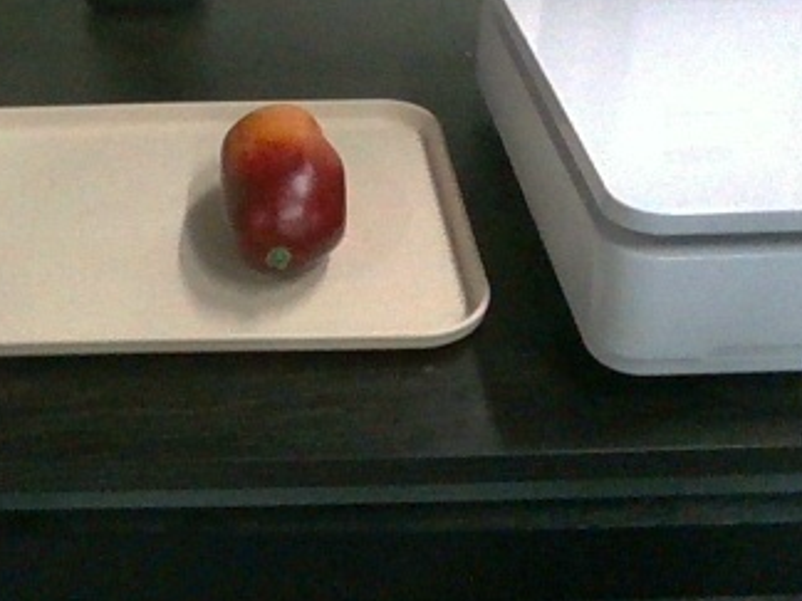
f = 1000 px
Q: Is the target, the beige tray, left or right of where the fingers are? Tell me briefly.
A: Going by the photo, left.
Q: How far in front of the tool tip does the beige tray sit along the approach axis, ignoring sideways offset? Tell me briefly.
A: About 35.7 cm along the axis.
